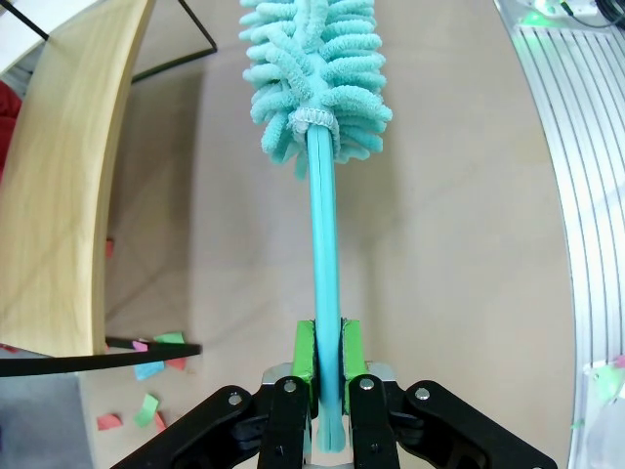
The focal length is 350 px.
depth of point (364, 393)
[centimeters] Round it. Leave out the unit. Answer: 10
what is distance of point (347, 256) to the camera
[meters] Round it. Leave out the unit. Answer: 0.35
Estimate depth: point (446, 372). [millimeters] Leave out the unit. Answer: 306
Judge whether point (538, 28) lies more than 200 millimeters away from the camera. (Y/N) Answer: Y
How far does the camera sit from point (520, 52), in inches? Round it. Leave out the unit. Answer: 19
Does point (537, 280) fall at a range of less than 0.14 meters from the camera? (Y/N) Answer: N
